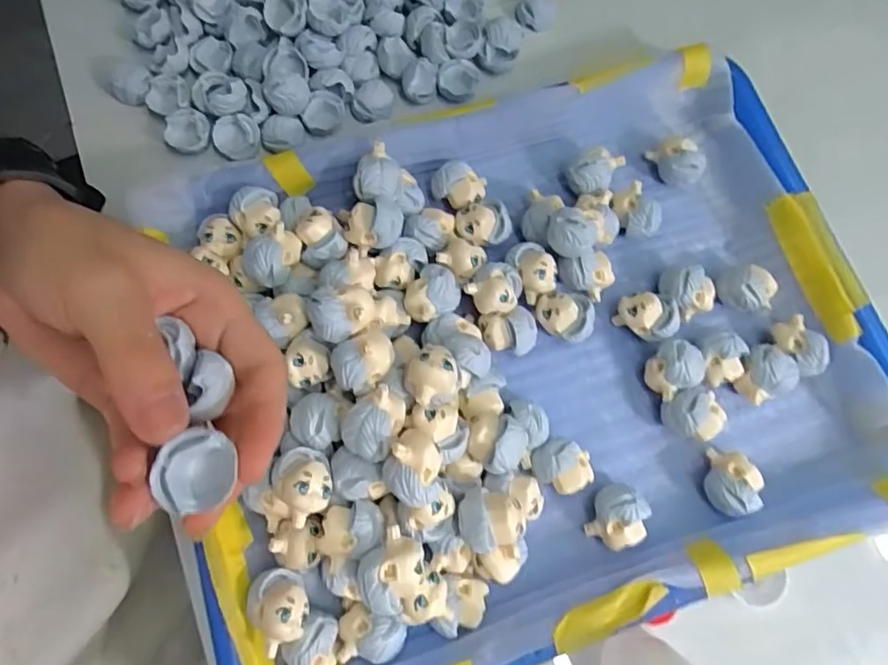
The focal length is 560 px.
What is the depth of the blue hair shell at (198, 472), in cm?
16.7
